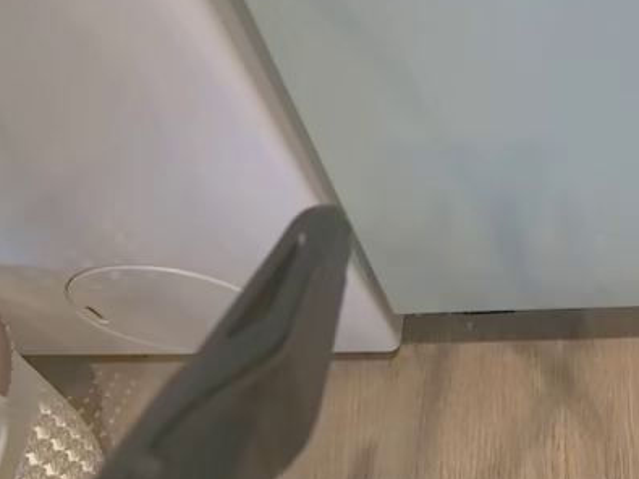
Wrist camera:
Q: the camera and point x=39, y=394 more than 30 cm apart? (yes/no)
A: yes
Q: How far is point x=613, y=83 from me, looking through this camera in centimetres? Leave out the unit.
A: 25.1
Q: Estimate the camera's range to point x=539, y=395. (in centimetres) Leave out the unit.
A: 46.6
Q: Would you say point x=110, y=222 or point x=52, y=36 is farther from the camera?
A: point x=110, y=222
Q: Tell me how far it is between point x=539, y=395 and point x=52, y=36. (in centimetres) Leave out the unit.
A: 32.9
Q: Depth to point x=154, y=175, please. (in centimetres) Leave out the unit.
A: 34.2
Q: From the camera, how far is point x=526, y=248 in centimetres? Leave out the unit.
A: 35.1
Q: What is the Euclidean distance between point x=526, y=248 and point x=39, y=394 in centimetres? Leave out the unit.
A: 25.4
